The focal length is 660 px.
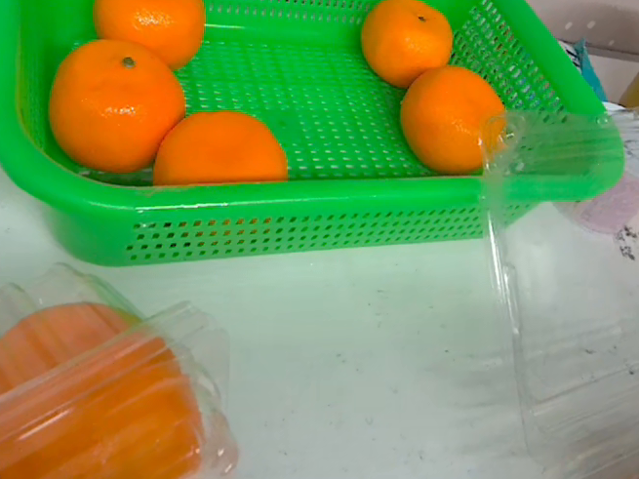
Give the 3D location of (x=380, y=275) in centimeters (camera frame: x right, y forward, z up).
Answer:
(3.9, 42.5, -1.8)

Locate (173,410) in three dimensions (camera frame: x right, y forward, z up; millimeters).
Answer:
(-40, 192, -42)

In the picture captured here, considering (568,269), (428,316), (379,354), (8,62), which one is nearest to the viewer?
(8,62)

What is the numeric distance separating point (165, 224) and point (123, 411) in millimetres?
149

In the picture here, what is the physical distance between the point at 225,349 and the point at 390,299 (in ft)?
0.36

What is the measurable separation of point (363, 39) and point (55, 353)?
1.274ft

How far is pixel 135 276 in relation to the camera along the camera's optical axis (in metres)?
0.37

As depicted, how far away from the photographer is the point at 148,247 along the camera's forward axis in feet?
1.12

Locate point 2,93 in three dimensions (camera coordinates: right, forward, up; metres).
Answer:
(-0.139, 0.282, 0.061)

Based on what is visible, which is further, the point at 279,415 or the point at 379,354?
the point at 379,354

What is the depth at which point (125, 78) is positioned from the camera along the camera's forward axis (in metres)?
0.35

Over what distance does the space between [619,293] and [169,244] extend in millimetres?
327

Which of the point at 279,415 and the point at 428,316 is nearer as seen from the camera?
the point at 279,415

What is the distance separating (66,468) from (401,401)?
0.23 meters

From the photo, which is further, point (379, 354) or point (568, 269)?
point (568, 269)

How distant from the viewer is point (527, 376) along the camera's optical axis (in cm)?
40.7

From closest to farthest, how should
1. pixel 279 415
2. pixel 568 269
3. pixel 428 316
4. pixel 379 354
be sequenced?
pixel 279 415 → pixel 379 354 → pixel 428 316 → pixel 568 269

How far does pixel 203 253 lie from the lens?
0.37 m

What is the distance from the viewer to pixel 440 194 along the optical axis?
1.138 ft

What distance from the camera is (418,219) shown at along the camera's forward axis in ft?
1.29

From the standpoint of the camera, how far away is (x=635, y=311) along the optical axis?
47.9cm

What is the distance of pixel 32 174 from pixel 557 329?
336mm

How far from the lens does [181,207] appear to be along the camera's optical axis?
0.936 feet
